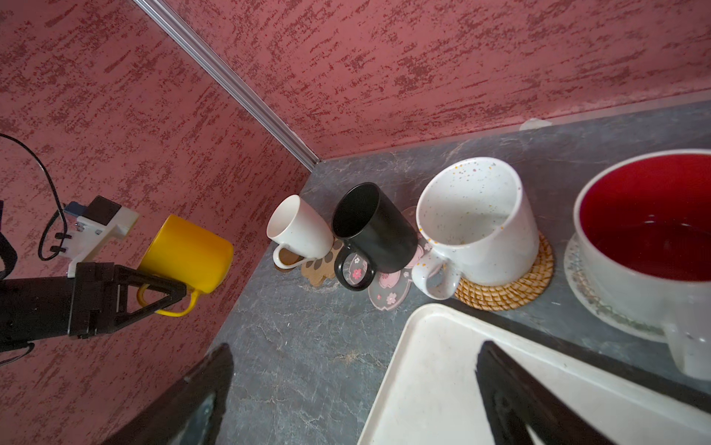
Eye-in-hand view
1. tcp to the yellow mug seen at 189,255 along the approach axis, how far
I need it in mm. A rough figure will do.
~208 millimeters
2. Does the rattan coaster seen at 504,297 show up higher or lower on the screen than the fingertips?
higher
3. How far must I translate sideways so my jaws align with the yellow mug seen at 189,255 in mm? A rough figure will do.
left: 207 millimeters
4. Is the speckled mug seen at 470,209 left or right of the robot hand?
right
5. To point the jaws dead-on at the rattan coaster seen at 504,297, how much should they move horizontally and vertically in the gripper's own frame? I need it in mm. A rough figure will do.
right: 155 millimeters; down: 91 millimeters
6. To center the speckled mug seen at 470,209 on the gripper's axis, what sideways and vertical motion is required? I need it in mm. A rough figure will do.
right: 139 millimeters; down: 34 millimeters
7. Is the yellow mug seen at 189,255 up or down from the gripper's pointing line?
down
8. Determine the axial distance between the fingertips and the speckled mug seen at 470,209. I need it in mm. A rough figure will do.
~193 millimeters
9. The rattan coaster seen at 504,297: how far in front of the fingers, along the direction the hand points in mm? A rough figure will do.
~124 millimeters
